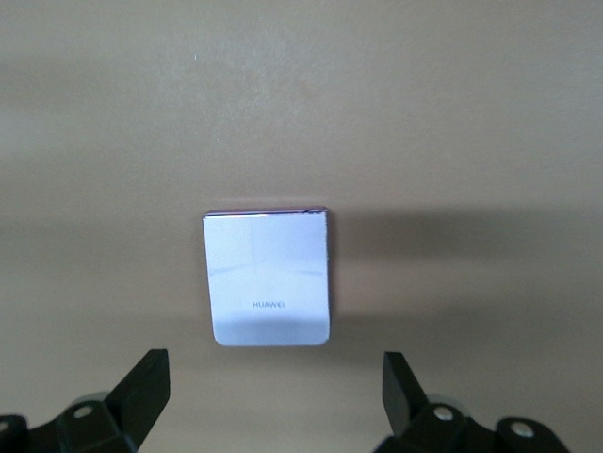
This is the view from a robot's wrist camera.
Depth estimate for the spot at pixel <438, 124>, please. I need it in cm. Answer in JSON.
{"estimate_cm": 21.0}
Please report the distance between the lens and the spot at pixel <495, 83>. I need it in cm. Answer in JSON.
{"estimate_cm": 20.3}
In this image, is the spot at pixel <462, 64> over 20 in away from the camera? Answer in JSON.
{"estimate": false}
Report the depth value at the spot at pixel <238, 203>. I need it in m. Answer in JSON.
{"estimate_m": 0.230}
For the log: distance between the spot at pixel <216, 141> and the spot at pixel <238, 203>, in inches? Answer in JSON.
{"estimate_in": 1.6}
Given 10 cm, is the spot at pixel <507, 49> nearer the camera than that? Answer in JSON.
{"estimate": false}
